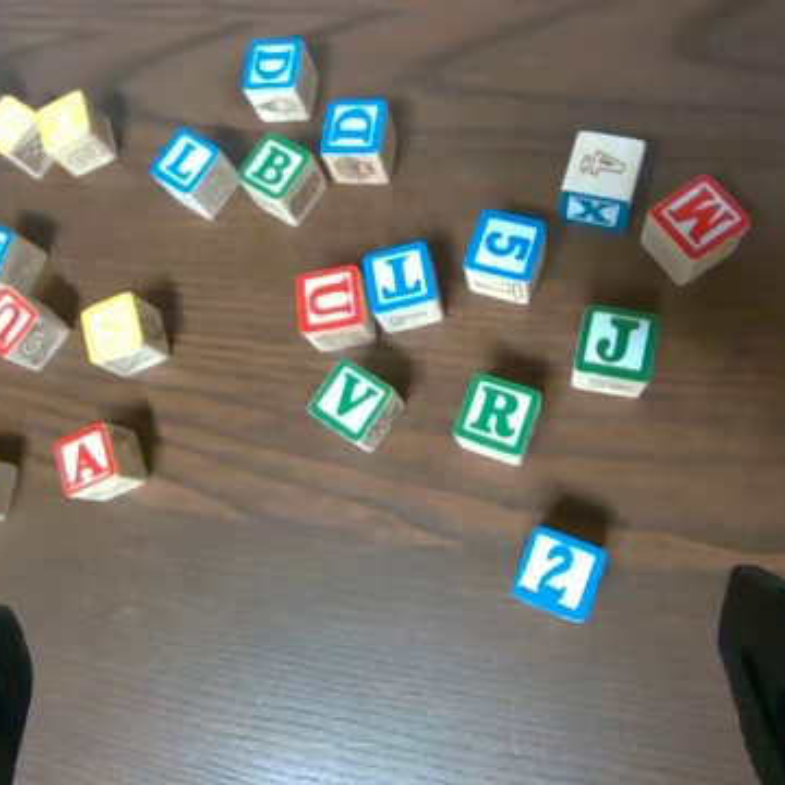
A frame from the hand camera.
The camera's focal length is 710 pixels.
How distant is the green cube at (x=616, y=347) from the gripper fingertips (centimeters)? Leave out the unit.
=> 23.3
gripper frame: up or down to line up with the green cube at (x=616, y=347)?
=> down
